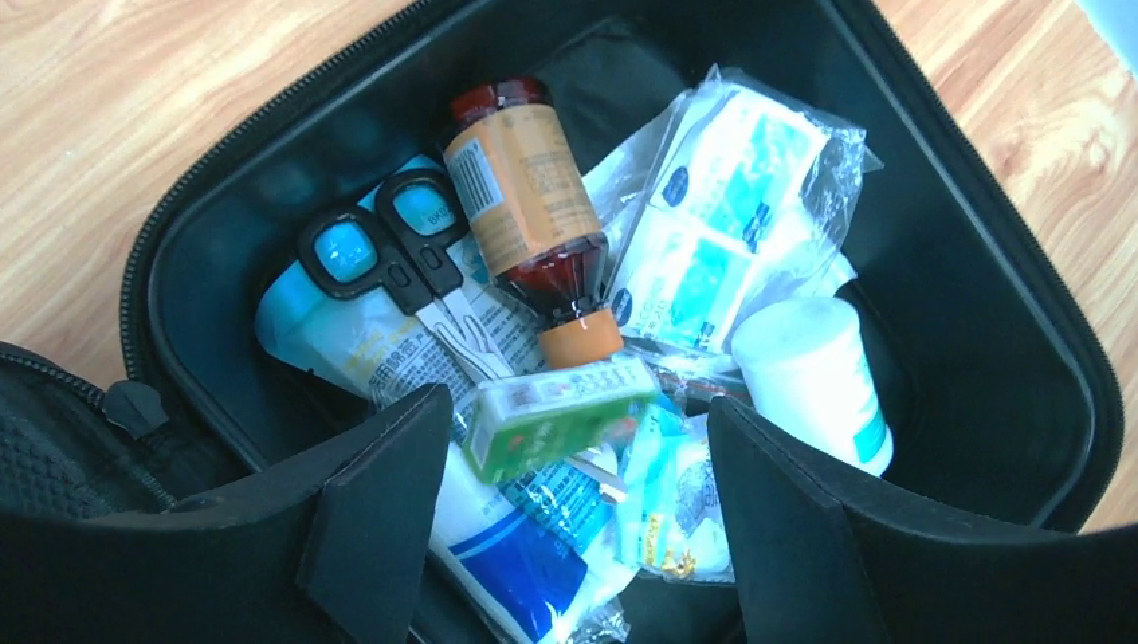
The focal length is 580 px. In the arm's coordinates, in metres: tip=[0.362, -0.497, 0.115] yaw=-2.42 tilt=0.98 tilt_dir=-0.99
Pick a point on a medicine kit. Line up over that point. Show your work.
Medicine kit: pixel (972, 324)
Spot straight below the gripper: (561, 397)
Gap right in the image ≈ 0.165 m
Gap up in the image ≈ 0.031 m
Image right, in the arm's axes = (cos(yaw), sin(yaw)) = (cos(-2.42), sin(-2.42)) = (-0.751, -0.661)
Image up, in the arm's axes = (-sin(yaw), cos(yaw)) = (0.661, -0.751)
Move = gap right · image right + gap up · image up = 0.165 · (-0.751, -0.661) + 0.031 · (0.661, -0.751) = (-0.103, -0.132) m
Goal = tip + move = (0.362, -0.497) + (-0.103, -0.132) = (0.259, -0.629) m
Distance to move = √((-0.103)² + (-0.132)²) = 0.167 m
Already lined up (within 0.02 m)? 0.167 ≥ 0.02, so no
